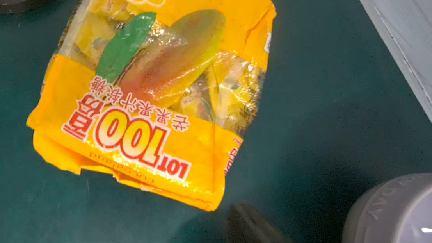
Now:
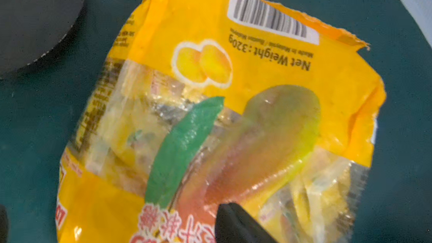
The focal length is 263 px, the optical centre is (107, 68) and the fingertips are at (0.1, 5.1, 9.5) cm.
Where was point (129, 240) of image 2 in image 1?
[83, 96]
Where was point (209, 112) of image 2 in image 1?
[144, 21]
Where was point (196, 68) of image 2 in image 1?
out of view
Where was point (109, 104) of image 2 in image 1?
[77, 14]
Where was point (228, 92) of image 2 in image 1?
[160, 10]
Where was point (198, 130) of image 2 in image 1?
[137, 34]
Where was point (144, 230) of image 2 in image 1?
[95, 92]
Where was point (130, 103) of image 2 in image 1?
[91, 14]
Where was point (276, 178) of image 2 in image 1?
[193, 72]
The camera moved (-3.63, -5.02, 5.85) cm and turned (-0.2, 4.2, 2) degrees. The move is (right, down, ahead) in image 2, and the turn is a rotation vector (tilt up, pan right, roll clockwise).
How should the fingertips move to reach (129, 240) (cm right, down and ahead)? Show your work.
Match in image 1: (83, 96)
Lens distortion: small
Corrected for the turn = (83, 96) rotated by (0.2, -4.2, -2) degrees = (64, 96)
Shift in y = 96 - 240 = -144 px
Pixels from centre = 96 - 68 = 28 px
Depth = (focal length × move down - pixels from centre × move ahead) / shift = (263 × (-5.02) - 28 × 5.85) / (-144) = (-1320.26 - 163.8) / (-144) = -1484.06 / (-144) = 10.3 cm
Right of the camera ≈ 0.9 cm
Down from the camera ≈ 6.3 cm
From the fingertips = (right, down, depth) - fingertips = (0.9, 6.3, 10.3) - (0.1, 5.1, 9.5) = (0.8, 1.2, 0.8) cm
Between the fingers? maybe
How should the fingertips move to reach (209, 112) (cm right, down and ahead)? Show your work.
Match in image 1: (144, 21)
Lens distortion: small, but non-square pixels can throw off triangulation
Estimated depth ≈ 12.6 cm
Right of the camera ≈ 4.9 cm
Down from the camera ≈ 1.9 cm
From the fingertips = (right, down, depth) - fingertips = (4.9, 1.9, 12.6) - (0.1, 5.1, 9.5) = (4.8, -3.2, 3.1) cm
Between the fingers? no
